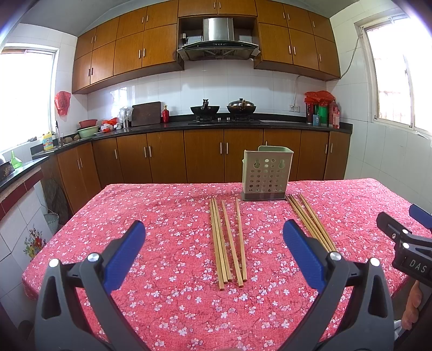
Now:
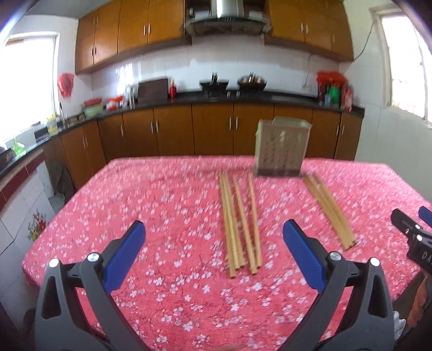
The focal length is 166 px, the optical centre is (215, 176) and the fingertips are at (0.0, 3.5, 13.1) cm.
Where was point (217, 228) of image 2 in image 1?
[207, 248]
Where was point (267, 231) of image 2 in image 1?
[253, 249]
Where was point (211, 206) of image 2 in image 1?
[201, 228]
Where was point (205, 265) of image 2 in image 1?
[197, 280]
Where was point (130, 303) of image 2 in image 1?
[130, 313]
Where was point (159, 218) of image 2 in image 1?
[154, 240]
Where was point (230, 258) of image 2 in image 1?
[219, 274]
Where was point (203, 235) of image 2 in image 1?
[195, 254]
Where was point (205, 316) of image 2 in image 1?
[198, 323]
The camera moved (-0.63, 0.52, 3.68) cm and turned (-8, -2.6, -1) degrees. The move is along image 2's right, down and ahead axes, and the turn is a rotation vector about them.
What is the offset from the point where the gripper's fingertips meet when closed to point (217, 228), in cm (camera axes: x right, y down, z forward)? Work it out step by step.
Match in image 1: (207, 248)
Lens distortion: small
With the camera's turn undone = (207, 248) rotated by (8, 2.6, 1) degrees = (214, 222)
Parallax in y = 222 - 228 = -6 px, too small to triangulate
Depth by eye: about 27.5 cm
Right of the camera: about 0.4 cm
Down from the camera: about 9.0 cm
From the fingertips = (right, down, depth) - fingertips = (0.4, 9.0, 27.5) - (0.0, 3.5, 13.1) = (0.4, 5.5, 14.4) cm
Between the fingers? no
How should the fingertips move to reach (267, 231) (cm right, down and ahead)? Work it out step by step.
Match in image 1: (253, 249)
Lens distortion: small
With the camera's turn undone = (253, 249) rotated by (8, 2.6, 1) degrees = (258, 224)
Parallax in x = 258 - 267 = -9 px, too small to triangulate
Depth by eye: about 26.3 cm
Right of the camera: about 9.0 cm
Down from the camera: about 9.4 cm
From the fingertips = (right, down, depth) - fingertips = (9.0, 9.4, 26.3) - (0.0, 3.5, 13.1) = (9.0, 5.9, 13.2) cm
Between the fingers? no
